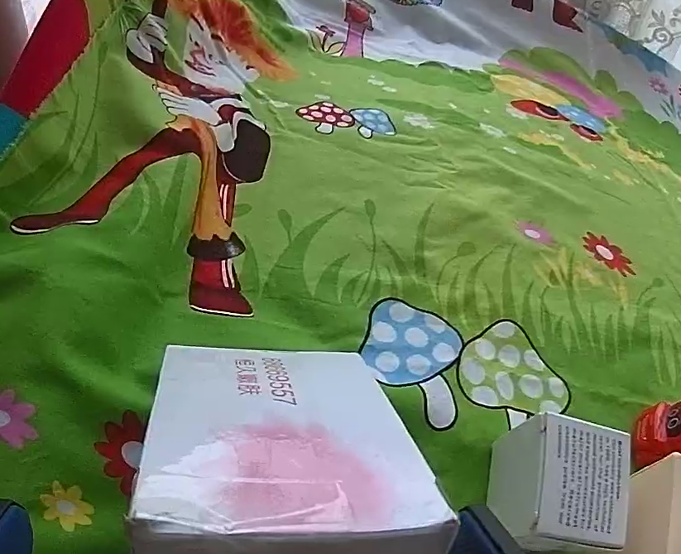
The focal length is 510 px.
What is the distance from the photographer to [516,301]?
245 millimetres

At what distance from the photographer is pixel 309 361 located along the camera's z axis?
16.4cm

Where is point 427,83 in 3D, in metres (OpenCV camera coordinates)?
(0.076, -0.160, 0.398)

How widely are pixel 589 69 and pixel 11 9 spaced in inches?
23.09

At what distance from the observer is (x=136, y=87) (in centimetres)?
23.5

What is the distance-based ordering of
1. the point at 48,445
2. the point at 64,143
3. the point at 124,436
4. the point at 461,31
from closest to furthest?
the point at 48,445
the point at 124,436
the point at 64,143
the point at 461,31

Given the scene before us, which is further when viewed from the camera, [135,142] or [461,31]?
[461,31]

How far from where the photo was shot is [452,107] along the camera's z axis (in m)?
0.374

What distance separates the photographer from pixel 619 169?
0.385m

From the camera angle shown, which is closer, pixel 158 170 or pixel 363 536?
pixel 363 536

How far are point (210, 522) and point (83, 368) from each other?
0.293 ft

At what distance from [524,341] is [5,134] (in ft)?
0.801

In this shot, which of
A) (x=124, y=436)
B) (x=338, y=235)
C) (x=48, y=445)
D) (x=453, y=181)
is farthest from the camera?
(x=453, y=181)

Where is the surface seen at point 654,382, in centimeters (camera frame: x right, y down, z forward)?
(17.4, 4.7, 23.7)

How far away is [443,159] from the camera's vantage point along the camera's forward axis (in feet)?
1.042

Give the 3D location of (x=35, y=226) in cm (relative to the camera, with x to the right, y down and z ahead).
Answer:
(-12.0, -2.4, 17.9)

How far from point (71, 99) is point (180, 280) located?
0.332 feet

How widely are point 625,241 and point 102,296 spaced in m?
0.319

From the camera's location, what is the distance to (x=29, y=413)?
13.2 centimetres

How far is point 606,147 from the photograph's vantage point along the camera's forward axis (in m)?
0.406

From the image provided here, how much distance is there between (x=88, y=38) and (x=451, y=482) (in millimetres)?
254

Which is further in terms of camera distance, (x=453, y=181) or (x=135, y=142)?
(x=453, y=181)

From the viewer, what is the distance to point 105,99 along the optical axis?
22.2cm
